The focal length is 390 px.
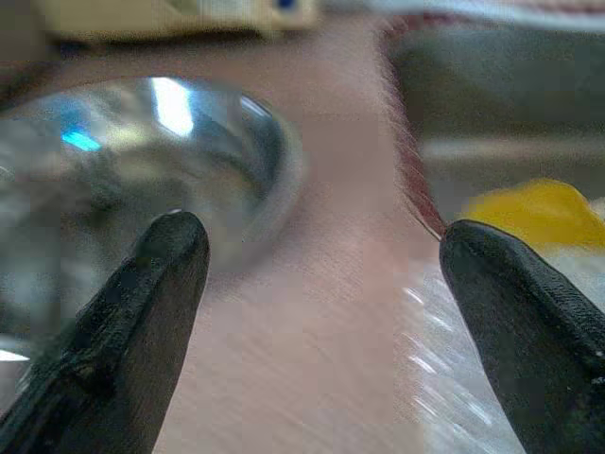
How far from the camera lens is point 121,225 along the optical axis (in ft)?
0.61

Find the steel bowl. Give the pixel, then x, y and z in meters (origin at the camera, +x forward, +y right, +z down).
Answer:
[124, 180], at (0.208, -0.099, -0.025)

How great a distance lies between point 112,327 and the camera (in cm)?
6.0

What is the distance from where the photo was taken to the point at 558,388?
0.06 metres

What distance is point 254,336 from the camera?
0.14 m

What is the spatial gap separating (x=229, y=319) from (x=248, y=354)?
0.056ft

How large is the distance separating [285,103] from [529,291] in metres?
0.22

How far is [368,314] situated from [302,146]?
0.379 feet

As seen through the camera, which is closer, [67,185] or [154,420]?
[154,420]

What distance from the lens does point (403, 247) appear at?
0.17 metres

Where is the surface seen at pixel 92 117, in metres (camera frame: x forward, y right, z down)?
(0.204, -0.115, -0.059)

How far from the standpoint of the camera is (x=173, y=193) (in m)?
0.20

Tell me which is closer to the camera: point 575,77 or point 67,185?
point 67,185

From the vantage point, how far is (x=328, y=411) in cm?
12.2

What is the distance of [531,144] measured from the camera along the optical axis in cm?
43.7

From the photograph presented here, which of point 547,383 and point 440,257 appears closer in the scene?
point 547,383

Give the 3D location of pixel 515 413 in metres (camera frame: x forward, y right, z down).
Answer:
(0.073, 0.040, 0.036)

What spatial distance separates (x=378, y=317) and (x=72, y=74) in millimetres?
310
